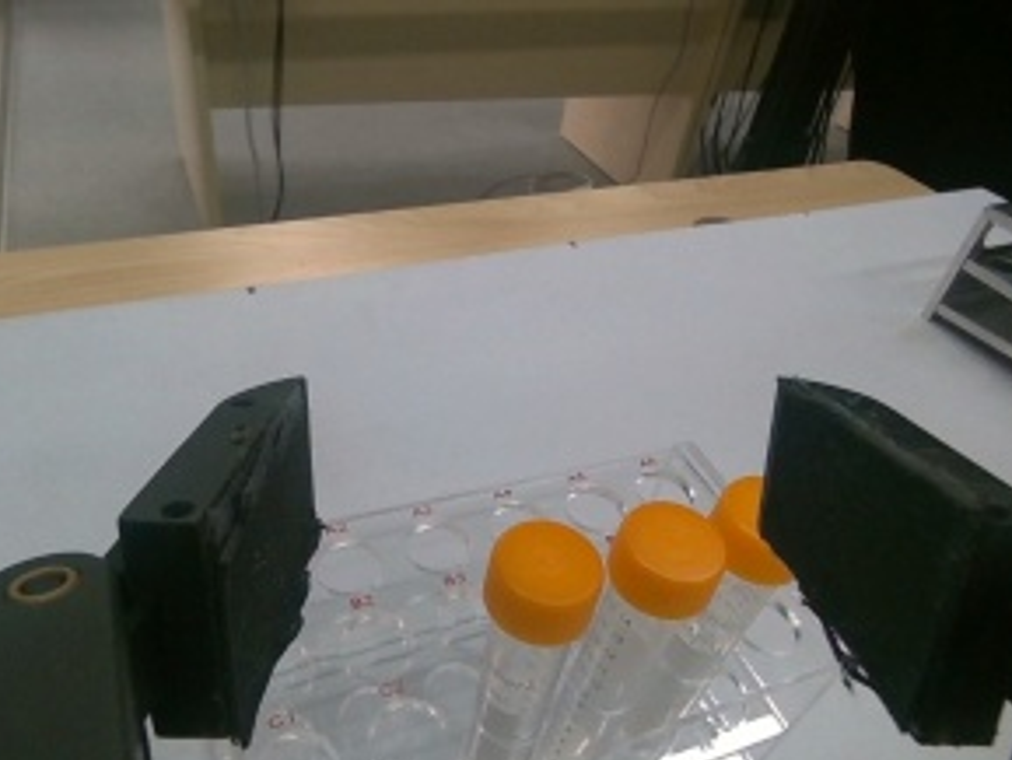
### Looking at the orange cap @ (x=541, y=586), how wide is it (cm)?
Roughly 2.0 centimetres.

